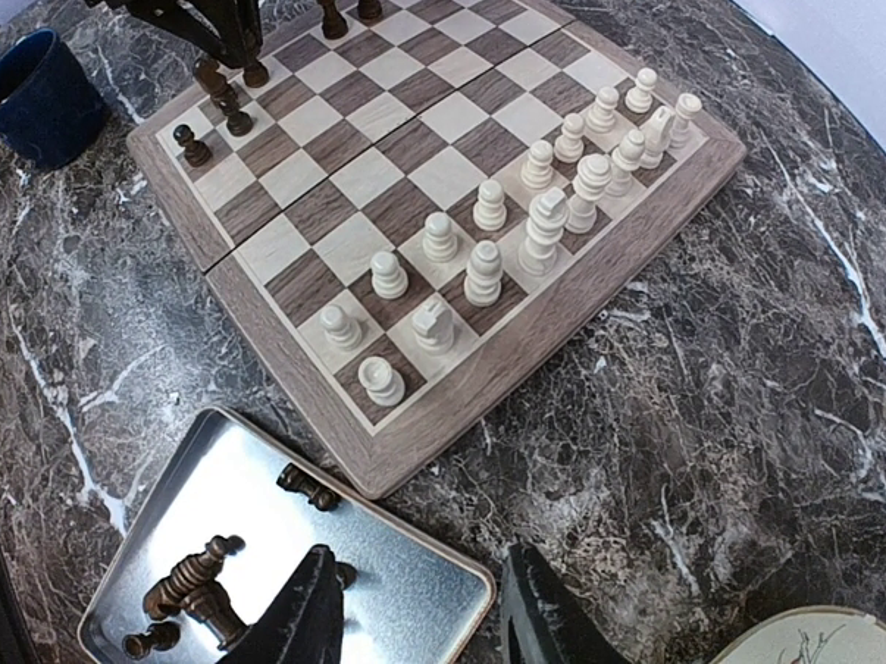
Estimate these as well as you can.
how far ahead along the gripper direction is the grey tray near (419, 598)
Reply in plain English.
Close to 68mm.

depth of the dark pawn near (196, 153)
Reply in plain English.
Looks like 265mm.

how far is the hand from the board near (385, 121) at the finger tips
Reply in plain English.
Roughly 239mm.

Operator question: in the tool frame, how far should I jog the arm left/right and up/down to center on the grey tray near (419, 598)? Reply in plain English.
The in-plane displacement from the gripper axis to the grey tray near (419, 598) amounts to 1mm to the left and 121mm down.

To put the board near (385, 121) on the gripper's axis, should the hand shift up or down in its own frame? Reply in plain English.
In the end effector's frame, the vertical direction toward the board near (385, 121) is up.

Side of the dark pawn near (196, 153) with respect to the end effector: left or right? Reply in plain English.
That's left.

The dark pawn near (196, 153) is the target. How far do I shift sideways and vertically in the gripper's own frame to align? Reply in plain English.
The gripper should go 132mm to the left and 57mm up.

